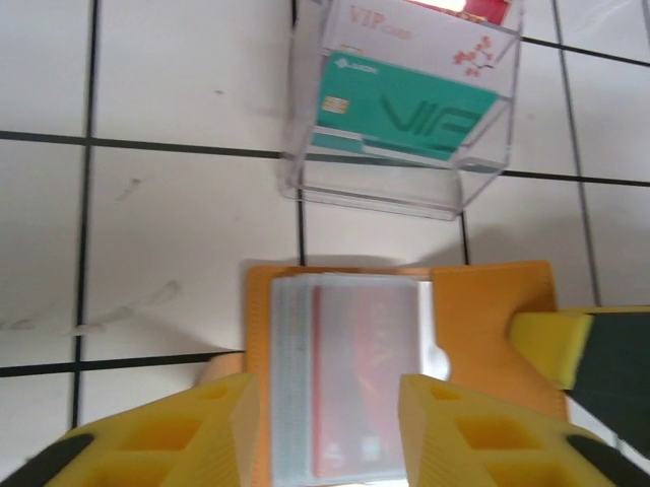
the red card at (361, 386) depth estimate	19 cm
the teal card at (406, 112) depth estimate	20 cm
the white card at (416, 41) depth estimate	19 cm
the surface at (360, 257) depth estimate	21 cm
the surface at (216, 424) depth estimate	7 cm
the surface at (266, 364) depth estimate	19 cm
